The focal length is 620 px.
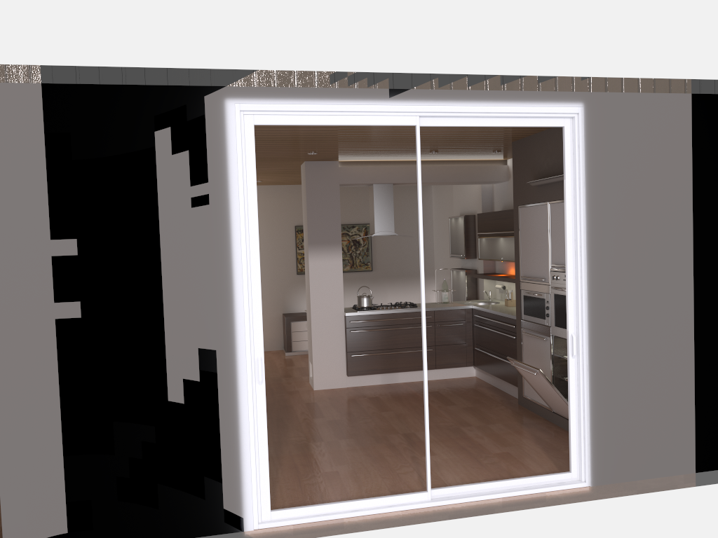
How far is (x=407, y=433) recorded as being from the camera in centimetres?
562

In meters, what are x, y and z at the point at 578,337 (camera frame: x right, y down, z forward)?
(1.51, 0.47, 4.27)

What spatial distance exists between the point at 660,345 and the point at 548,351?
1.49 meters

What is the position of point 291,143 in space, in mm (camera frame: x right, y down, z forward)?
(-646, -1194, 5933)

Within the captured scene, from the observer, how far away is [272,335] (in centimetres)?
1017

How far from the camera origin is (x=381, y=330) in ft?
24.3

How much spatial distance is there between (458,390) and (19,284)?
491cm

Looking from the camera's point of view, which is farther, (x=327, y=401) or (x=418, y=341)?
(x=418, y=341)

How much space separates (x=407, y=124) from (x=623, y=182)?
157 centimetres

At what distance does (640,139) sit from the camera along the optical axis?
428 cm

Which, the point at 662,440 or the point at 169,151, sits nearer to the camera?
the point at 169,151

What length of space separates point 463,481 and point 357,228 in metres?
6.37

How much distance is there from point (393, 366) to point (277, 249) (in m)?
3.51

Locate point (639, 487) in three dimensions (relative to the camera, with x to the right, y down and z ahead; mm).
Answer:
(1971, 1537, 4375)

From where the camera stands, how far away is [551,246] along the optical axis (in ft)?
18.6

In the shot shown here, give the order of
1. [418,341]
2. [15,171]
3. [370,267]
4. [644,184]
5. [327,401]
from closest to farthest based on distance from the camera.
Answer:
[15,171] → [644,184] → [327,401] → [418,341] → [370,267]

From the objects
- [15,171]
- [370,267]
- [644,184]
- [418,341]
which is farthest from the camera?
[370,267]

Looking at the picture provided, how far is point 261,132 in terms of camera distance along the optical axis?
5.28 metres

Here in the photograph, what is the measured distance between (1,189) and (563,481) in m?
4.00

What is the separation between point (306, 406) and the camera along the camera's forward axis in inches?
262

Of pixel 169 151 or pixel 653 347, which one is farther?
pixel 653 347

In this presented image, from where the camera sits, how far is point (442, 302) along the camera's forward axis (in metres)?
7.97

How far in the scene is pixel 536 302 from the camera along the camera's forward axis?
5.98 metres
